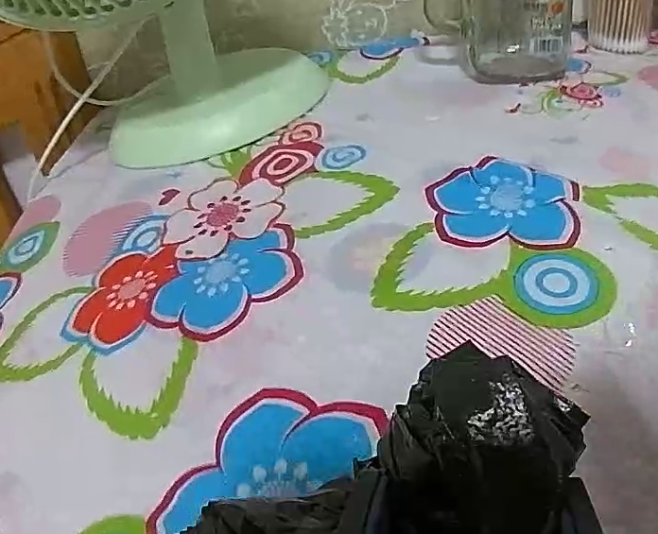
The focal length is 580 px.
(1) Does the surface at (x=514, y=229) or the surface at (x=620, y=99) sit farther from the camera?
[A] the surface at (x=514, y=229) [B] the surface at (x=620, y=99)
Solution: B
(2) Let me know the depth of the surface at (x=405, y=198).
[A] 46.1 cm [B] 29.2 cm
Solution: B
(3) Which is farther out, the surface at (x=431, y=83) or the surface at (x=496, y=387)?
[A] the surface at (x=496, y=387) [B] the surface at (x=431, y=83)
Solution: B
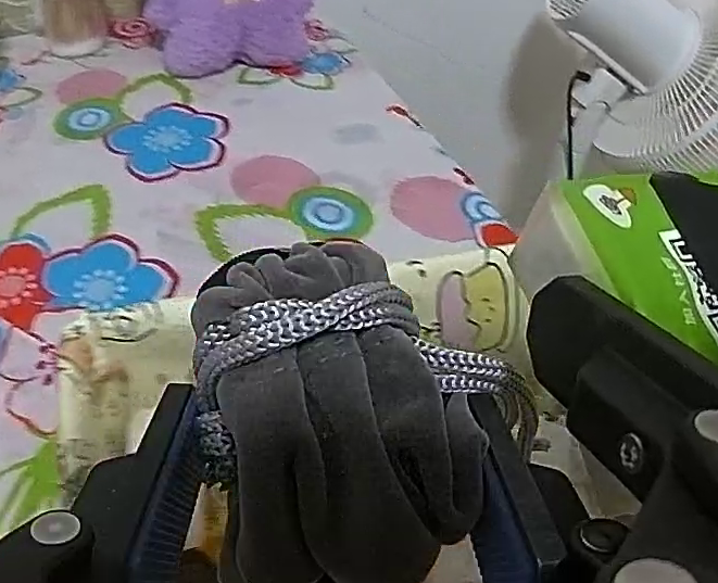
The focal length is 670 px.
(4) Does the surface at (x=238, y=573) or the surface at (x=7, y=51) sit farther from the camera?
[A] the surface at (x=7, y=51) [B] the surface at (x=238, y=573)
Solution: A
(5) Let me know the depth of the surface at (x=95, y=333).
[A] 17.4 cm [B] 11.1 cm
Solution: A
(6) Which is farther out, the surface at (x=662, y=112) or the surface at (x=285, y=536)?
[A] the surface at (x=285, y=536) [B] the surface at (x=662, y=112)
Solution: B
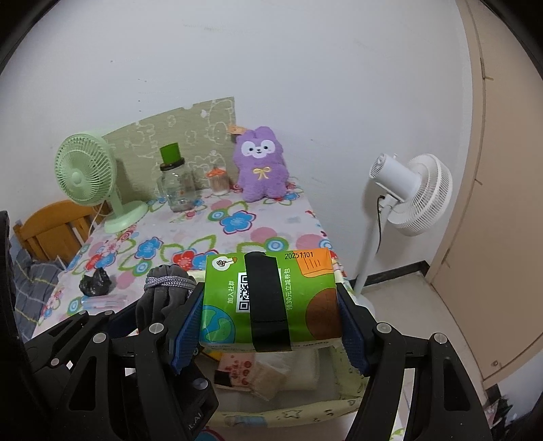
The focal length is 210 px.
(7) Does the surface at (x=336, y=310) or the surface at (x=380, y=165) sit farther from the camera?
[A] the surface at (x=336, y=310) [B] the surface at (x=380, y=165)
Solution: B
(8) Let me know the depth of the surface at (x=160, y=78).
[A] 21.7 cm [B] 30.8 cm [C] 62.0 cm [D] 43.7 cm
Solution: D
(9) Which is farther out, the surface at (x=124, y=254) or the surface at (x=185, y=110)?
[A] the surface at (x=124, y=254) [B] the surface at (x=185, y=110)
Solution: B
